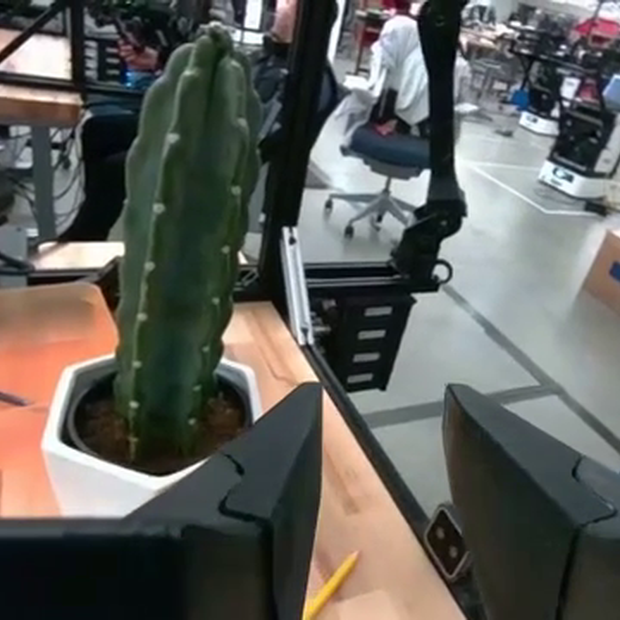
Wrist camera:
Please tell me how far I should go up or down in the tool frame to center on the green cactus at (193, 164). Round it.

You'd move 3 cm up.

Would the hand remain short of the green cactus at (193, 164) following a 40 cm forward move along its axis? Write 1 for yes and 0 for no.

0

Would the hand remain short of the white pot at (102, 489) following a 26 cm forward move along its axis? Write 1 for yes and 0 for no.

0

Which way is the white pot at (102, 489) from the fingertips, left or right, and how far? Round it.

Roughly 15 cm to the left.

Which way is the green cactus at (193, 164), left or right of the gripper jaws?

That's left.

